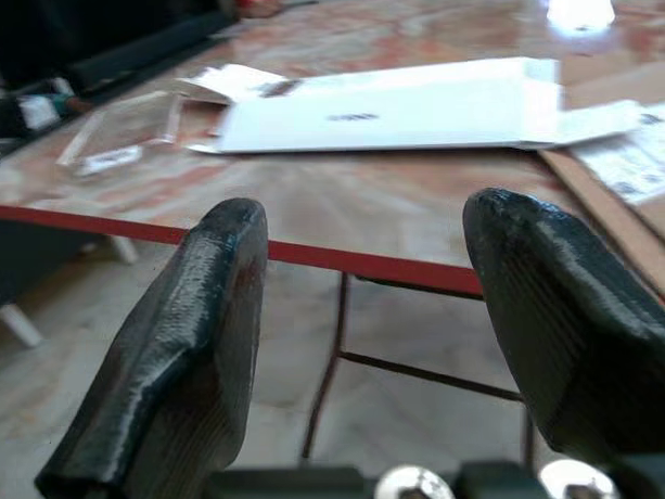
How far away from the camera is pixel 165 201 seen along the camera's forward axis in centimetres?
34.7

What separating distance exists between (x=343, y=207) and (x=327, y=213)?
0.037 ft

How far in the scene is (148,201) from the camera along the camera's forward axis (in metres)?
0.35

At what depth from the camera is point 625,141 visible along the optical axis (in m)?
0.27

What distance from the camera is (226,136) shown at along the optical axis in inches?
15.17

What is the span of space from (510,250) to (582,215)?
200 mm

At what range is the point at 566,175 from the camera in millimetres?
263

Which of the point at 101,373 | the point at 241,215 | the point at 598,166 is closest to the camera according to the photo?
the point at 101,373

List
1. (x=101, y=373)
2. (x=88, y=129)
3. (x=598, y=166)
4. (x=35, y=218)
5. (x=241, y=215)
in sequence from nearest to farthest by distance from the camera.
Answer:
(x=101, y=373), (x=241, y=215), (x=598, y=166), (x=35, y=218), (x=88, y=129)

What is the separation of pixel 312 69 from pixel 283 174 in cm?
27.1

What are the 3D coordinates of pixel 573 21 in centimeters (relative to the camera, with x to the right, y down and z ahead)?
(29.3, -27.8, 53.3)

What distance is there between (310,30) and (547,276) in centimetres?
79.0

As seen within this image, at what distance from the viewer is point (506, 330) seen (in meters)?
0.08

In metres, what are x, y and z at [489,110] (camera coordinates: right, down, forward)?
(0.105, -0.093, 0.293)

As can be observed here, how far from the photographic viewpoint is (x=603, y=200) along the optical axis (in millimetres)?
242

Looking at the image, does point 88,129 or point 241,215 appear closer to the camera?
point 241,215

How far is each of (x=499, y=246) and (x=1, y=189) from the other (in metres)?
0.52

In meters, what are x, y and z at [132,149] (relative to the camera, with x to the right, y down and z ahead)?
(-0.205, -0.103, 0.447)

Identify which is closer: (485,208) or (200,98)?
(485,208)

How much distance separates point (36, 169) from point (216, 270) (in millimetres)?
509

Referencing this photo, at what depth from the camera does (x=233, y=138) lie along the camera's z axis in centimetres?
38.0

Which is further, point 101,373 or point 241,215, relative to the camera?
point 241,215

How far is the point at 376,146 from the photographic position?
32.0cm
